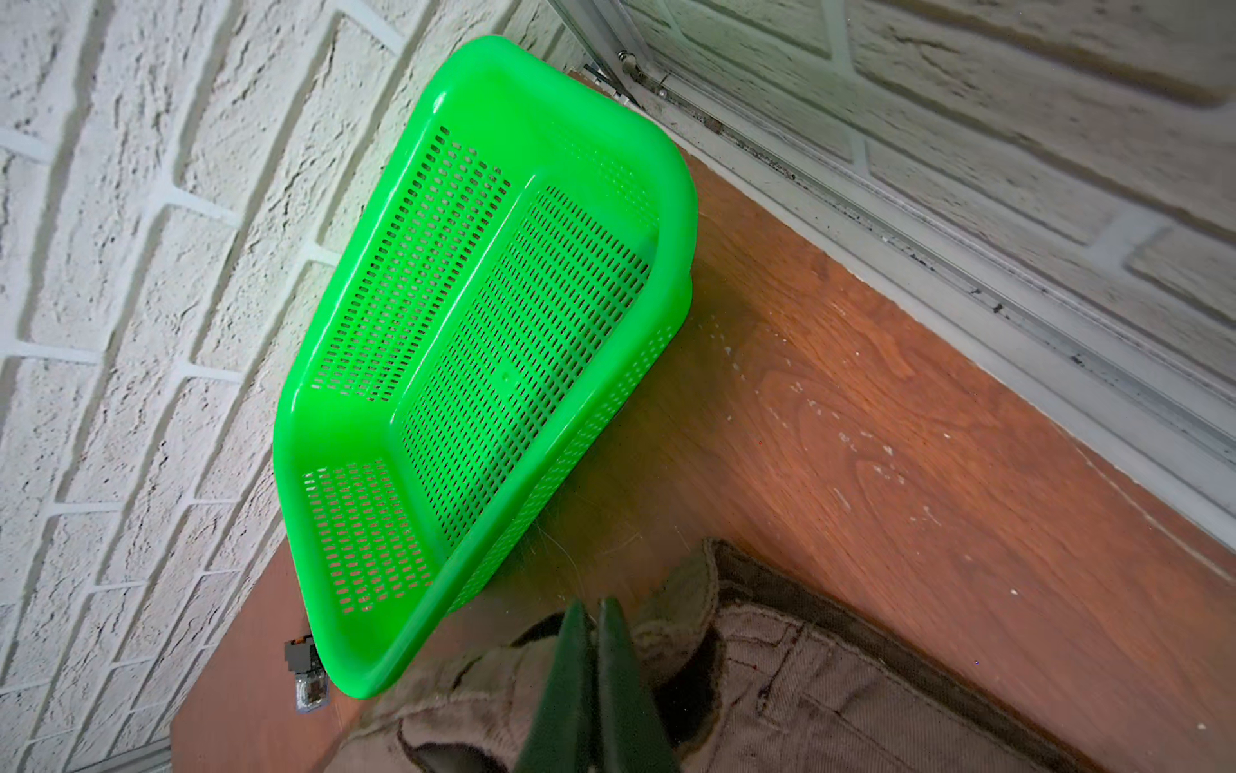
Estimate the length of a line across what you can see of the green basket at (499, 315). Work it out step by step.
True size ≈ 37.4 cm
Opposite edges: (314, 634), (612, 101)
Size in the image = √((612 − 314)² + (634 − 101)²) = 611 px
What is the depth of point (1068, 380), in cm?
19.8
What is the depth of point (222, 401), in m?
0.420
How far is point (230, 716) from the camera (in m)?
0.621
